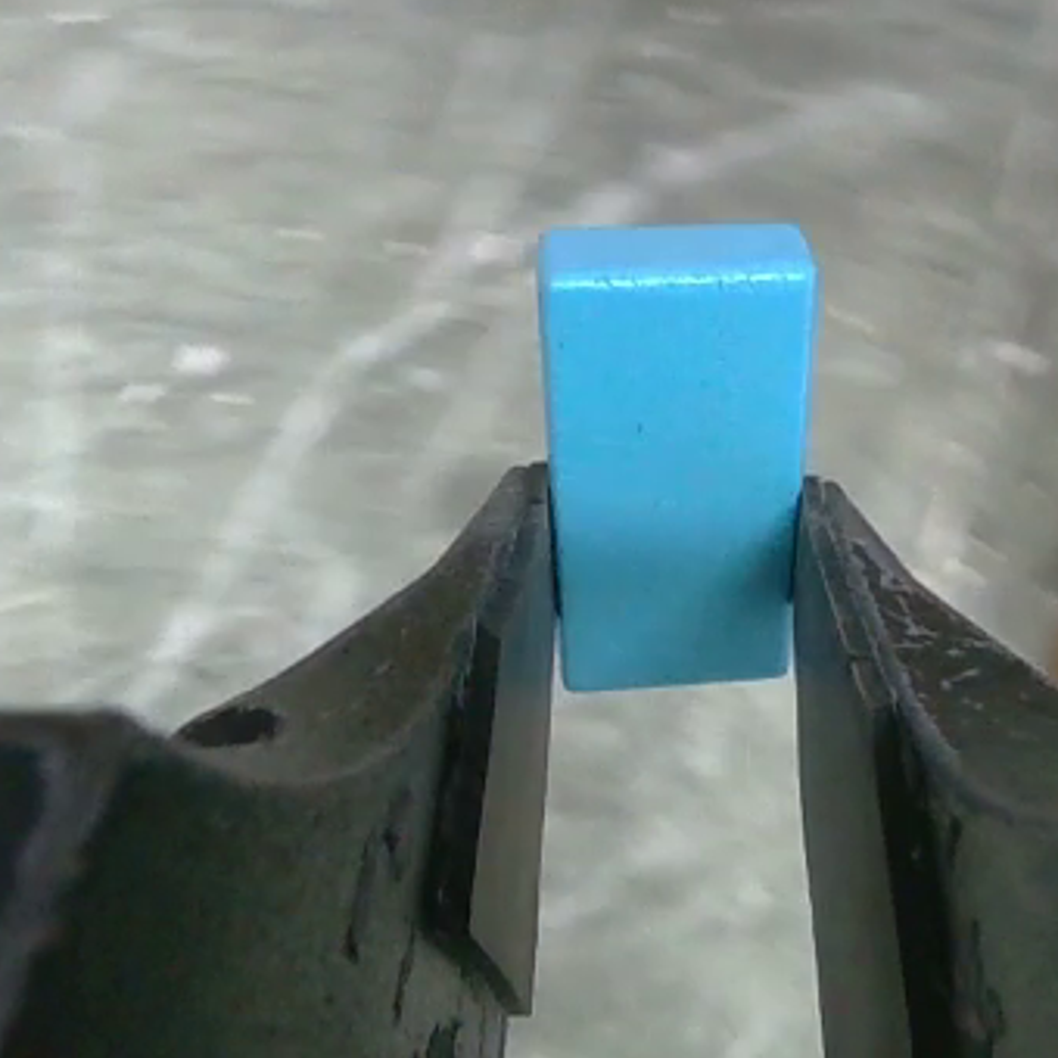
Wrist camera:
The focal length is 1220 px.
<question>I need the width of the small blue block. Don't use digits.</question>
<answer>Three centimetres</answer>
